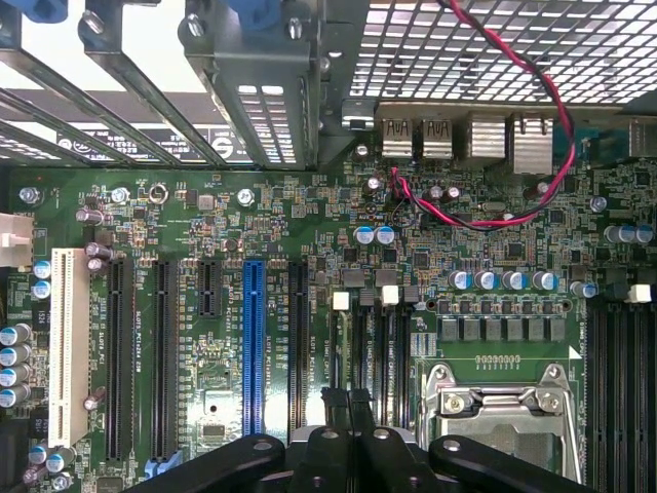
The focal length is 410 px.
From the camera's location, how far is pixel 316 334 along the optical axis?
19.2cm

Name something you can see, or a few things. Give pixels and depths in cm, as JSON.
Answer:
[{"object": "processor socket", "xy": [498, 412], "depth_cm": 18.7}]

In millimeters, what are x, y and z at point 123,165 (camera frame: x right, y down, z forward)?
(-95, -40, 187)

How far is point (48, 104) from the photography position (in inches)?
4.50

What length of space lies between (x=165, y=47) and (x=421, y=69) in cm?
8.3

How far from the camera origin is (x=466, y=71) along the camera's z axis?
0.438 feet

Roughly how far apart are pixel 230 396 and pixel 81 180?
0.407ft

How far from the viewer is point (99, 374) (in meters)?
0.188

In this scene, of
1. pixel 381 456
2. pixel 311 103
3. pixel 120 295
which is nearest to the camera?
pixel 381 456

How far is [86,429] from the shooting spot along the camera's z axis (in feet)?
0.606

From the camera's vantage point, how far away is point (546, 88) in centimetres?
9.2

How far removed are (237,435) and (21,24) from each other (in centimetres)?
17.3

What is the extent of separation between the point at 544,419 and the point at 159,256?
197 mm

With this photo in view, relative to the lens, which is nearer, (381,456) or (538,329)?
(381,456)

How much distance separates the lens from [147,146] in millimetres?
158

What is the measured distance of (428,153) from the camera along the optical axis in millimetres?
180

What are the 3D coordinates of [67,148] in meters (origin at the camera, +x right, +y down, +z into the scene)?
(-0.104, -0.041, 0.160)

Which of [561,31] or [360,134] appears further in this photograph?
[360,134]
